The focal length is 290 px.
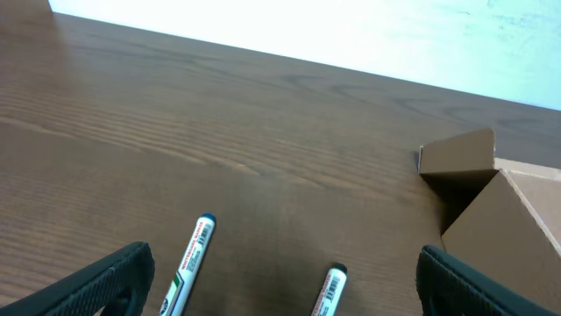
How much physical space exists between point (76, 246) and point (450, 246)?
13.43 inches

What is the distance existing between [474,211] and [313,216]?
0.146m

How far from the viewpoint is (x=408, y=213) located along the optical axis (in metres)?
0.314

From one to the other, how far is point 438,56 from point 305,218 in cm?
44.4

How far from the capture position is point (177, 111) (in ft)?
1.285

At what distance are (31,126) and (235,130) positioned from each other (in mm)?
235

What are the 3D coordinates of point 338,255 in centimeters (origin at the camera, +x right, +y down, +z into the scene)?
(5.2, 9.0, 26.4)

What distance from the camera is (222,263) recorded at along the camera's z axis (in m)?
0.242

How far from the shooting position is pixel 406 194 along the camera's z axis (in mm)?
336

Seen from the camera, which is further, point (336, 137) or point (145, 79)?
point (145, 79)

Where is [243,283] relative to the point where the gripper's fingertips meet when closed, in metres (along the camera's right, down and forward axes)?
(-0.032, 0.068, 0.136)

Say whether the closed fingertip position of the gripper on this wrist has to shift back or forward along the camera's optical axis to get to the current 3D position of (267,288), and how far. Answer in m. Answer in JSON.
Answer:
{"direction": "forward", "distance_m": 0.137}

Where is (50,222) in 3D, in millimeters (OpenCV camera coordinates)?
(-203, 56, 246)

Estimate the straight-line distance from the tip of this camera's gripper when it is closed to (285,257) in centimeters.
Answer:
16.8

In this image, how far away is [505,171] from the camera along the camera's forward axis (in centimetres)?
22.7

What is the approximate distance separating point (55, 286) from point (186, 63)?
0.490 metres

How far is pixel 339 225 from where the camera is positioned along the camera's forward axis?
28.9cm

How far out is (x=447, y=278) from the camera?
0.077 metres

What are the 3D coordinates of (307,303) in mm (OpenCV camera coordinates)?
(19, 116, 228)

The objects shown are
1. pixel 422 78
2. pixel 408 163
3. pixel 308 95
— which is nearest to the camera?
pixel 408 163

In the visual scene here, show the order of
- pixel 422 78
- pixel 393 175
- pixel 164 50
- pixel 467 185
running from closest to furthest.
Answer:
pixel 467 185, pixel 393 175, pixel 164 50, pixel 422 78

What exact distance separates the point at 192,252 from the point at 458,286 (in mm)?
200

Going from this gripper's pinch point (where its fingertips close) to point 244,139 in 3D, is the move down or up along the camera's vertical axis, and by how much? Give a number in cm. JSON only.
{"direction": "up", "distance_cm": 5.9}

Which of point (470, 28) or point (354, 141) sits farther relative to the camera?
point (470, 28)

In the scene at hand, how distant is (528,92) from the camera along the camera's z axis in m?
0.558

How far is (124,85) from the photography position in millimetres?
421
